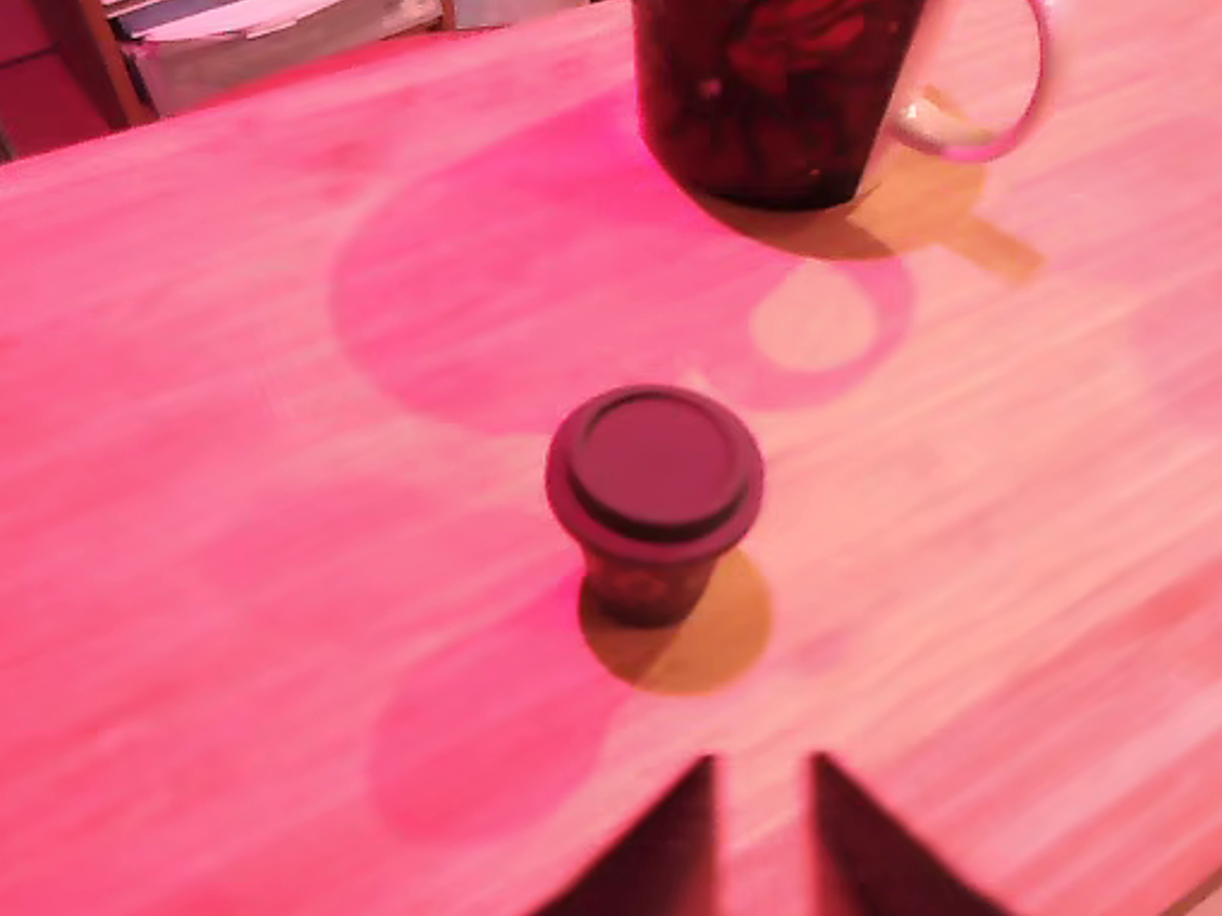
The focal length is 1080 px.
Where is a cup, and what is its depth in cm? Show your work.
Position in the image: (654, 467)
Opposite edges: (555, 433), (723, 551)
Size in pixels = √((723 − 555)² + (551 − 433)²) = 205 px
True size ≈ 3.4 cm
Depth = focal length × true size ÷ size in pixels = 1080 × 3.4 ÷ 205 = 17.9 cm
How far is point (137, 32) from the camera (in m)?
1.085
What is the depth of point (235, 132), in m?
0.263
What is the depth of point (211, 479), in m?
0.212
